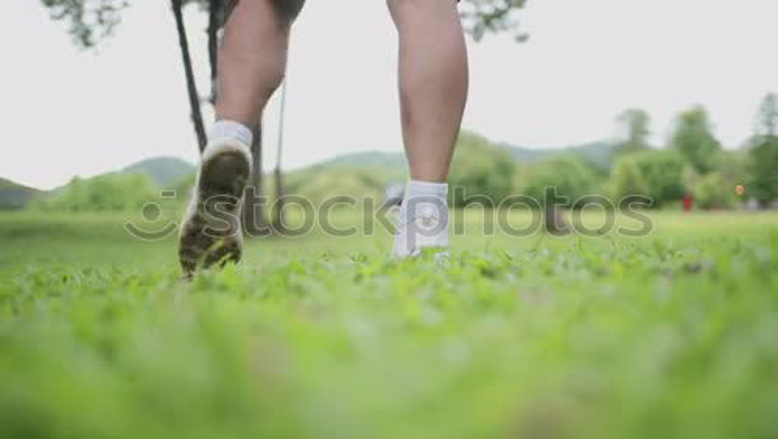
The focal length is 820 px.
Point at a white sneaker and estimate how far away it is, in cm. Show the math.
Pixel: (215, 207)
Edge pixels: (190, 274), (232, 139)
Apparent span = sqrt((232 - 190)**2 + (274 - 139)**2) = 141 px
True span ~ 23.0 cm
Distance from the camera = focal length * true span / apparent span = 820 * 23.0 / 141 = 133.8 cm
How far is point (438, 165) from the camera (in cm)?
132.9
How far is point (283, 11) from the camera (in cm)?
135.2
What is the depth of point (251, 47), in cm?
134.7
